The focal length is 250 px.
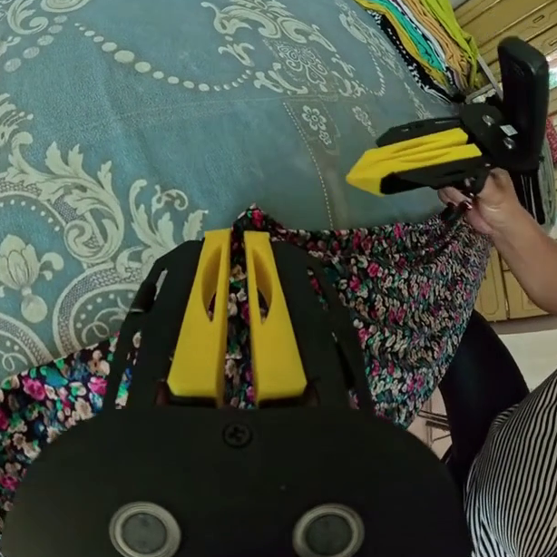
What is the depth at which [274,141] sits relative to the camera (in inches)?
10.83

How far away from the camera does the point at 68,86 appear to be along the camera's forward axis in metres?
0.146

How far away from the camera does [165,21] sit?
7.91 inches

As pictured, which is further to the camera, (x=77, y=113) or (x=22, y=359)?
(x=77, y=113)

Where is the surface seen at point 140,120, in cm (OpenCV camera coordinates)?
(-13.1, -15.1, 19.0)

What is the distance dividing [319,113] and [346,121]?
58 millimetres

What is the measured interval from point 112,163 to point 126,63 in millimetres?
133

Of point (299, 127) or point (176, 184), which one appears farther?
point (299, 127)

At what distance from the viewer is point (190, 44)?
0.221 m

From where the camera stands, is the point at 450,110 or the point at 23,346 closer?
the point at 23,346

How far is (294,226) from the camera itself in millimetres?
276

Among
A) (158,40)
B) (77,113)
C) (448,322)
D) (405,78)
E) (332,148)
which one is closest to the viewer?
(77,113)

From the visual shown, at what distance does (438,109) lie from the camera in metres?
0.695

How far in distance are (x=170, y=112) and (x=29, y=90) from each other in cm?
15.8

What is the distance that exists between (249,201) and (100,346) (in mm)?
191

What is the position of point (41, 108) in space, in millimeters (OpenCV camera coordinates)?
(-219, -154, 133)

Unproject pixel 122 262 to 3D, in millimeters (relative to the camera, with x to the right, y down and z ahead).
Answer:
(-125, -10, 180)

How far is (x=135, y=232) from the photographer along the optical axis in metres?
0.188

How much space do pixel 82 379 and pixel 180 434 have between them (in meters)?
0.156

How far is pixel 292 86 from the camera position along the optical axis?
30.5 cm

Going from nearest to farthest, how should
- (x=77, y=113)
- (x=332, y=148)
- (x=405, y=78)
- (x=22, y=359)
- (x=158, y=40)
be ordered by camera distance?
(x=22, y=359) < (x=77, y=113) < (x=158, y=40) < (x=332, y=148) < (x=405, y=78)

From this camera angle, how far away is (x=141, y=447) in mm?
45

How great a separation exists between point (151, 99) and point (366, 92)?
0.432 m
